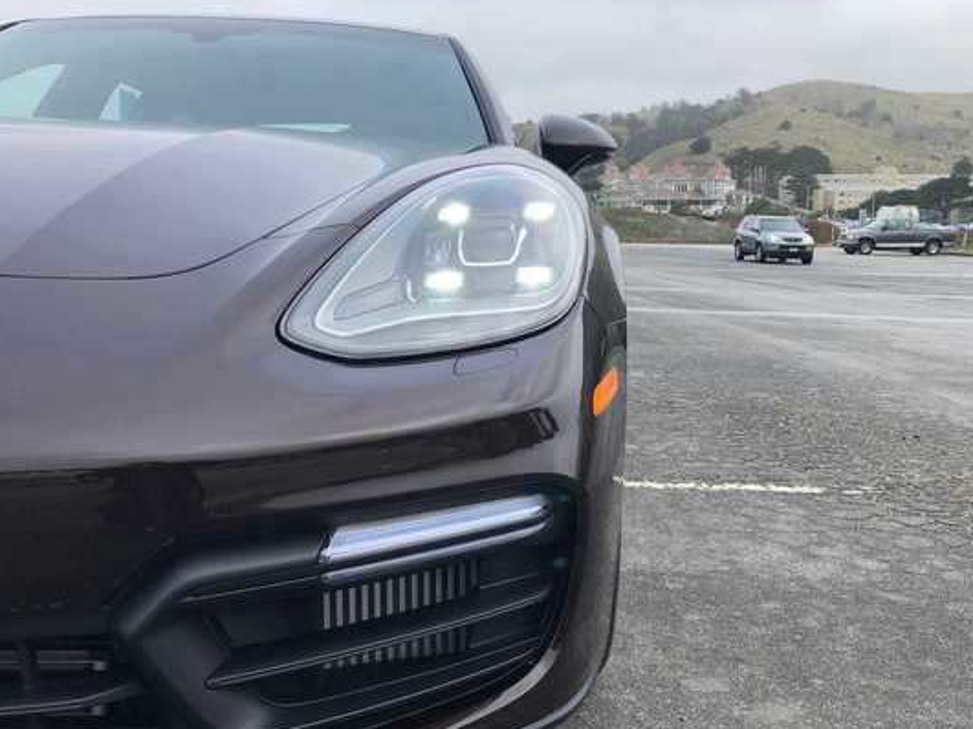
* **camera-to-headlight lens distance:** 2.0 metres
